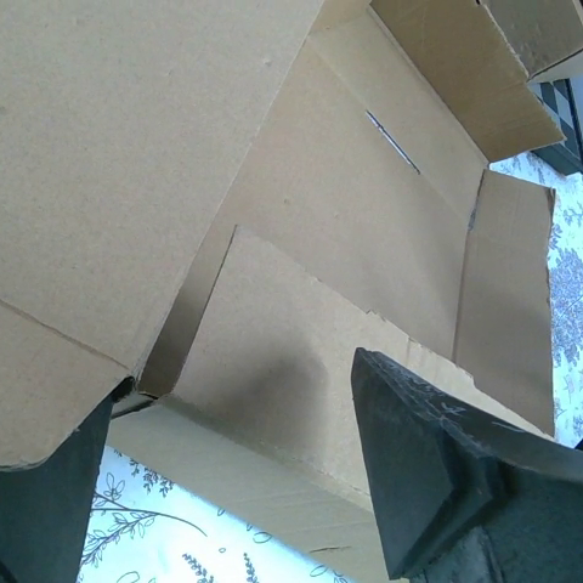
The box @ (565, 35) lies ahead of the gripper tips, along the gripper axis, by 352 millimeters.
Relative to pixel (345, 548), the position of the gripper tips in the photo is higher.
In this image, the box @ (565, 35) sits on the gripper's right.
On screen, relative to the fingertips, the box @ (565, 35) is higher.
